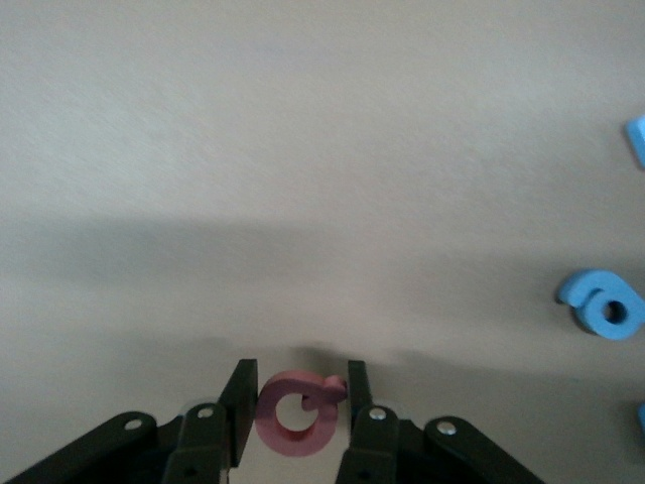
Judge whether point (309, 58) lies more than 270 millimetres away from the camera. no
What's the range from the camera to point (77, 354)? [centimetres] around 19.8 centimetres
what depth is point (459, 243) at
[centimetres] around 17.9 centimetres
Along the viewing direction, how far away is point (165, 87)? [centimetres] around 18.2 centimetres
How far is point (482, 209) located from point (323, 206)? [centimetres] around 7.3 centimetres
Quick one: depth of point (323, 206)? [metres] around 0.182 metres
